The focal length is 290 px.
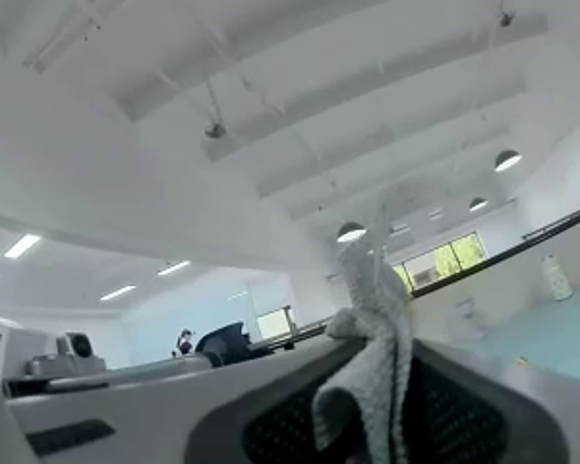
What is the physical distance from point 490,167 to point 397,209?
2.509 meters

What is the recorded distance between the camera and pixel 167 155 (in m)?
3.596

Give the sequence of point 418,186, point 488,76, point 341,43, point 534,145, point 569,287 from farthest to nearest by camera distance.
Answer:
point 418,186
point 534,145
point 488,76
point 341,43
point 569,287

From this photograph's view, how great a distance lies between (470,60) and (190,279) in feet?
21.110

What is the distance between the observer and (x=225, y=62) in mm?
2651

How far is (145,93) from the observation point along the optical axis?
115.64 inches

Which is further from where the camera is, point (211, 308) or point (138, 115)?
point (211, 308)

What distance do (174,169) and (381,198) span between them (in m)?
4.122

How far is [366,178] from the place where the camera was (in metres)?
5.684

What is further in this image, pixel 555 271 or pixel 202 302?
pixel 202 302

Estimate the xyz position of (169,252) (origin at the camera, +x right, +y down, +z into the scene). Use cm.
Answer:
(-137.2, 24.1, 344.2)

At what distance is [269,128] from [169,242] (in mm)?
1886

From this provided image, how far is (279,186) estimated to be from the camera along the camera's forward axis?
5.051m

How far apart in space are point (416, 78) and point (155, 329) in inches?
266.40

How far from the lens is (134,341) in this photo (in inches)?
251.52

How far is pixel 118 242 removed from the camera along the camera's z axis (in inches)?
112.31

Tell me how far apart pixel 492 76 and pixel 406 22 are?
2142 mm

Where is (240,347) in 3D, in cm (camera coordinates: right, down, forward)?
(-21.2, 46.4, 121.9)

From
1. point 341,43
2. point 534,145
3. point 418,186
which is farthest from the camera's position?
point 418,186

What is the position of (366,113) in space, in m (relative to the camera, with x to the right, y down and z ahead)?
(1.082, -1.792, 4.067)

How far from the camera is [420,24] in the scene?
2.628m

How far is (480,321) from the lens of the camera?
1.008 meters

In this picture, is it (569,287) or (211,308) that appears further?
(211,308)
